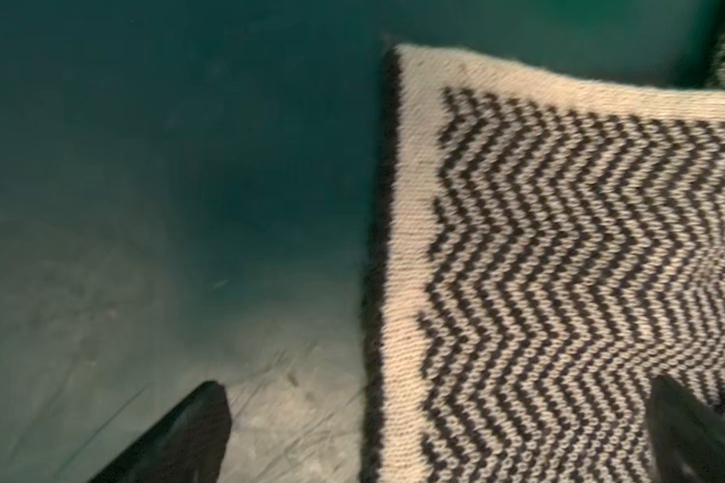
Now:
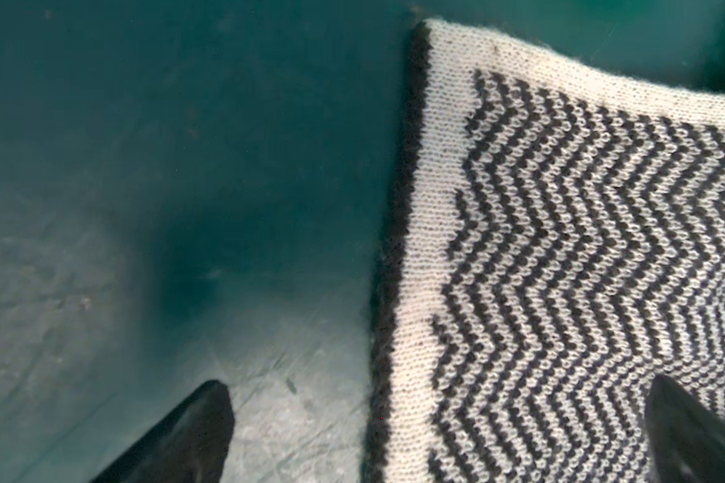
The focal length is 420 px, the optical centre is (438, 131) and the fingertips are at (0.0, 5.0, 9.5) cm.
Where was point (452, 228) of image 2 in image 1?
[431, 232]
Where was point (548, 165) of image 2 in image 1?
[521, 169]
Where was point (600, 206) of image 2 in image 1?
[575, 203]
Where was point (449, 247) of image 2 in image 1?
[429, 249]
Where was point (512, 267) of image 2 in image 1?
[492, 264]
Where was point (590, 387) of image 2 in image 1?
[576, 372]
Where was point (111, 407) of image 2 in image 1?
[138, 402]
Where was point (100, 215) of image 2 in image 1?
[119, 239]
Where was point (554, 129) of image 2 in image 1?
[524, 134]
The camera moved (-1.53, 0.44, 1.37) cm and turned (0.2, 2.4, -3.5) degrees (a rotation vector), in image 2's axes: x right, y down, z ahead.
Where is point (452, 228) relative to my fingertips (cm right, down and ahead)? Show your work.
Same point in image 1: (431, 232)
Lens distortion: small
With the camera's turn undone = (431, 232) rotated by (-0.2, -2.4, 3.5) degrees = (407, 233)
Parallax in x = 407 - 452 = -45 px
Pixels from centre = 407 - 438 = -31 px
Depth = (focal length * move right - pixels from centre * move ahead) / parallax = (420 * (-1.53) - (-31) * 1.37) / (-45) = (-642.6 - (-42.47)) / (-45) = -600.13 / (-45) = 13.3 cm
Right of the camera: about 0.4 cm
Down from the camera: about 2.9 cm
Offset = (right, down, depth) - fingertips = (0.4, 2.9, 13.3) - (0.0, 5.0, 9.5) = (0.4, -2.1, 3.8) cm
Between the fingers? no
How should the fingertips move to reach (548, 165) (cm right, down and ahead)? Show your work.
Same point in image 1: (521, 169)
Lens distortion: small
With the camera's turn undone = (521, 169) rotated by (-0.2, -2.4, 3.5) degrees = (500, 175)
Parallax in x = 500 - 548 = -48 px
Pixels from centre = 500 - 438 = 62 px
Depth = (focal length * move right - pixels from centre * move ahead) / parallax = (420 * (-1.53) - 62 * 1.37) / (-48) = (-642.6 - 84.94) / (-48) = -727.54 / (-48) = 15.2 cm
Right of the camera = (x - centre x) * depth / focal length = (548 - 438) * 15.2 / 420 = 4.0 cm
Down from the camera = (y - centre y) * depth / focal length = (165 - 131) * 15.2 / 420 = 1.2 cm
Offset = (right, down, depth) - fingertips = (4.0, 1.2, 15.2) - (0.0, 5.0, 9.5) = (4.0, -3.8, 5.7) cm
Between the fingers? no
